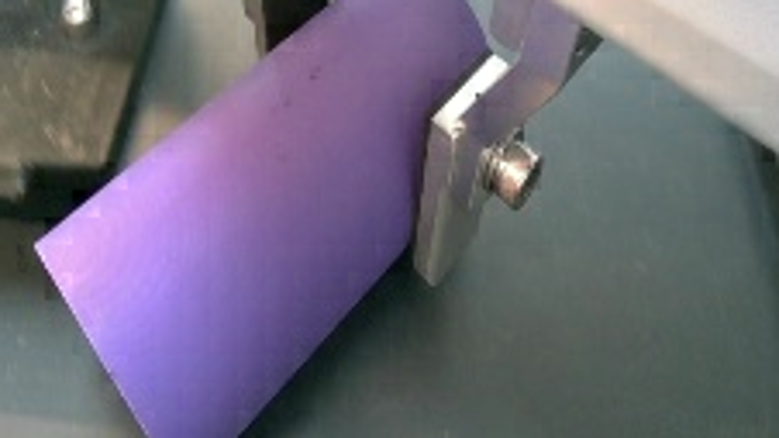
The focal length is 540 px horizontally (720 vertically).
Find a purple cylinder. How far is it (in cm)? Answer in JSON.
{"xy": [208, 270], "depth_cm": 11.0}
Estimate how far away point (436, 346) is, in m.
0.145
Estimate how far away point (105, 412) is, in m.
0.136
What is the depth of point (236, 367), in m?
0.115
